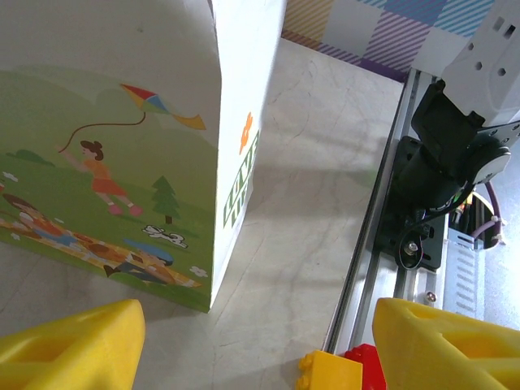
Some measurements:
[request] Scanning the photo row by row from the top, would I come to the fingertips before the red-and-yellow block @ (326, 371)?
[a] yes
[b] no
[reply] a
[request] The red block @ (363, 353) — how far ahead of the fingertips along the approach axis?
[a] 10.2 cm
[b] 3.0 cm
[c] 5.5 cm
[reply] a
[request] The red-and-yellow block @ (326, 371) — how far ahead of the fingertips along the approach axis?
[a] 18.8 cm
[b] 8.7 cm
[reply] b
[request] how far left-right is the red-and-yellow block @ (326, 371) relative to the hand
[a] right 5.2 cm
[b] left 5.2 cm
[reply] a
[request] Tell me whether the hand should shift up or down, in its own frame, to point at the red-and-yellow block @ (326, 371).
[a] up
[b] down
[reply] b
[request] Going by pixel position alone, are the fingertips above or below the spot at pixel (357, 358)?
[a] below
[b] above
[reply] b
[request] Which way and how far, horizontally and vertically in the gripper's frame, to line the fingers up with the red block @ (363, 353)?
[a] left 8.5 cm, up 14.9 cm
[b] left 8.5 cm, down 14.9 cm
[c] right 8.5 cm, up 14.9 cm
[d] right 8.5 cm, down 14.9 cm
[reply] d
